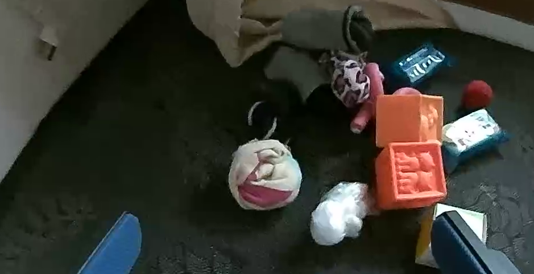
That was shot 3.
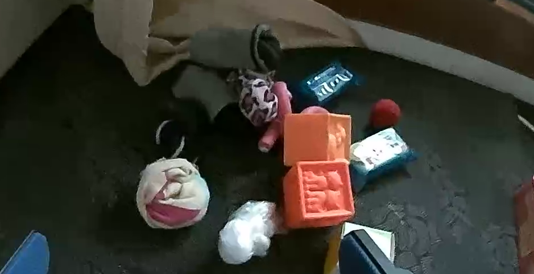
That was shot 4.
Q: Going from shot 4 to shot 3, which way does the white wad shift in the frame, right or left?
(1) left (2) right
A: 2
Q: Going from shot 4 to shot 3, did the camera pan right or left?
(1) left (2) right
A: 1
